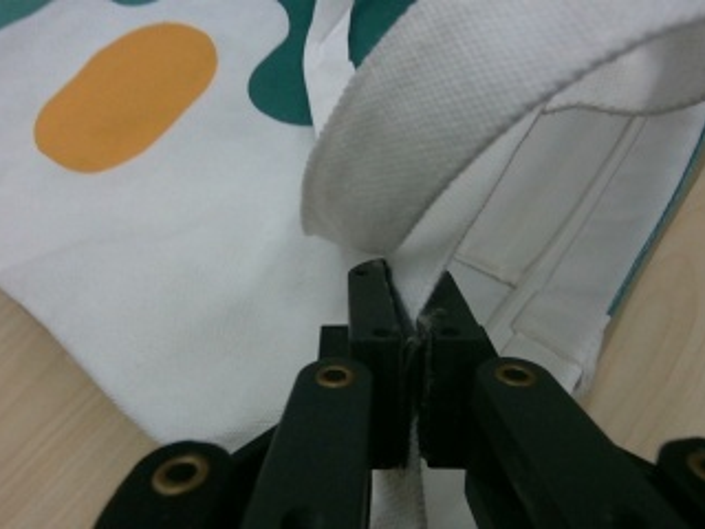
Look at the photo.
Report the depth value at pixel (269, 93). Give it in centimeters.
About 21.0 cm from the camera.
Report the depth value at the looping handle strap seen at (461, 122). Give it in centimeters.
About 7.1 cm from the camera.
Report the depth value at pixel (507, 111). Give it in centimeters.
About 6.7 cm from the camera.
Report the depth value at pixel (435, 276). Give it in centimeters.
About 10.2 cm from the camera.
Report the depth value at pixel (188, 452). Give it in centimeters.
About 6.0 cm from the camera.
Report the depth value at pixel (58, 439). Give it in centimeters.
About 19.0 cm from the camera.
